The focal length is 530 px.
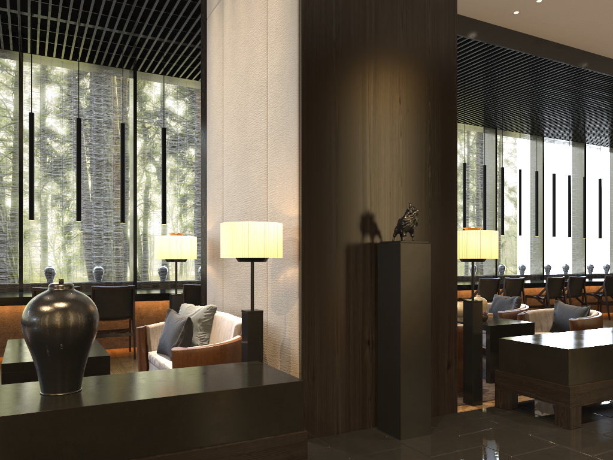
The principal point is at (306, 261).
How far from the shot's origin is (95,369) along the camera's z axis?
3182 millimetres

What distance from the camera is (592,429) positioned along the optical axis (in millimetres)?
3426

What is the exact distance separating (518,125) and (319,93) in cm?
910

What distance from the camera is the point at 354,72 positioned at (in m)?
3.40

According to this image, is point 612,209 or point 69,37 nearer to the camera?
point 69,37

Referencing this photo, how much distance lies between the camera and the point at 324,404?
3296 millimetres

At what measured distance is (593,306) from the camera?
11028 millimetres

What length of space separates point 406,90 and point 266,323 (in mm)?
1875

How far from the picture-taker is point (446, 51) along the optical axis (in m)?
3.77

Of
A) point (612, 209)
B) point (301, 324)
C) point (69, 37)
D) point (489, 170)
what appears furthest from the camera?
point (612, 209)

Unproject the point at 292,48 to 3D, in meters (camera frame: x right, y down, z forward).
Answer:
(-0.09, -1.36, 3.39)

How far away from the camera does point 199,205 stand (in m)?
8.43

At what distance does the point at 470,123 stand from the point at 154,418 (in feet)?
33.3

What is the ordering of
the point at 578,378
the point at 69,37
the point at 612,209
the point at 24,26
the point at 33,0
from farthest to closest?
the point at 612,209, the point at 69,37, the point at 24,26, the point at 33,0, the point at 578,378

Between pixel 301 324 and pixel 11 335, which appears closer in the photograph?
pixel 301 324

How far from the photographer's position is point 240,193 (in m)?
4.21

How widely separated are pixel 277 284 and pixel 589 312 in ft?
11.5

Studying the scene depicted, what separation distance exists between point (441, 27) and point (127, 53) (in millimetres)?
5278

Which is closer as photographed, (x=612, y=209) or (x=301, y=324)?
(x=301, y=324)

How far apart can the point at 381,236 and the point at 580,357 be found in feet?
5.04

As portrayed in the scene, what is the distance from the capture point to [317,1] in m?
3.28

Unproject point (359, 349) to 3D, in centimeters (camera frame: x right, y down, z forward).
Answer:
(34, 57, 342)

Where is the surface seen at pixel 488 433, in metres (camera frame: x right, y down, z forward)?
(1.15, 1.08, 3.35)
